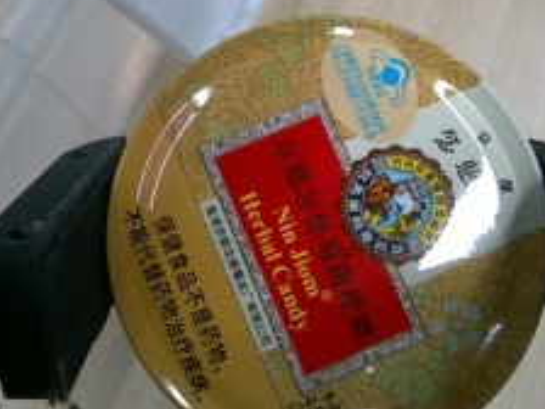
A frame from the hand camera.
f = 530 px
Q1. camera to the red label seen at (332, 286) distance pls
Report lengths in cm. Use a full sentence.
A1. The red label seen at (332, 286) lies at roughly 7.7cm from the camera.

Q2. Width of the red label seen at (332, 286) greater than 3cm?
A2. no

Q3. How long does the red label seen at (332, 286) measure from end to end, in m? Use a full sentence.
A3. The real-world length of the red label seen at (332, 286) comes to approximately 0.034m.

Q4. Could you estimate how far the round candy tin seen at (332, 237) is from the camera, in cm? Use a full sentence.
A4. From the viewpoint of this photo, the round candy tin seen at (332, 237) is 7.7cm away.

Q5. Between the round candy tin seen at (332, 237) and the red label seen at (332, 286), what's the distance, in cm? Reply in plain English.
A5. Straight-line distance, the round candy tin seen at (332, 237) to the red label seen at (332, 286): 0.7cm.

